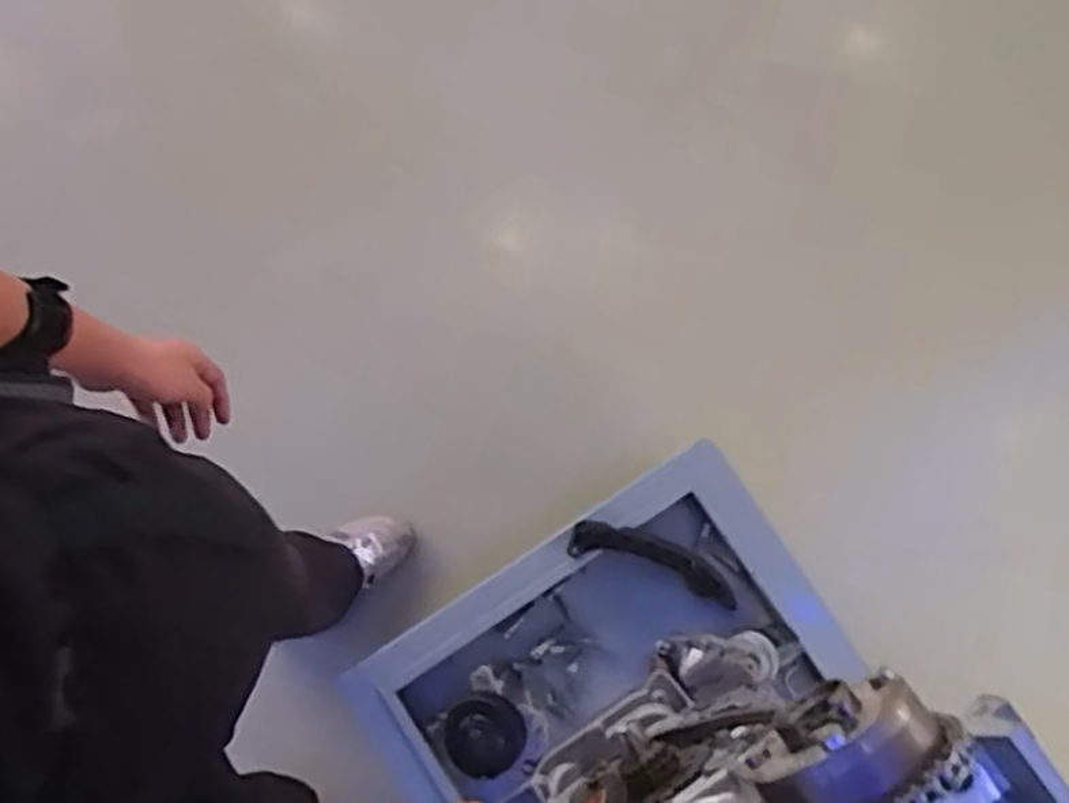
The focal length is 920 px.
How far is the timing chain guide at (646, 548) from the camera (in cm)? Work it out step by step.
Edges: (571, 534), (732, 589)
True size ≈ 23.4 cm
Size in pixels = sqrt((732 - 571)^2 + (589 - 534)^2) = 170 px
Depth = focal length * true size / size in pixels = 920 * 23.4 / 170 = 126.6 cm
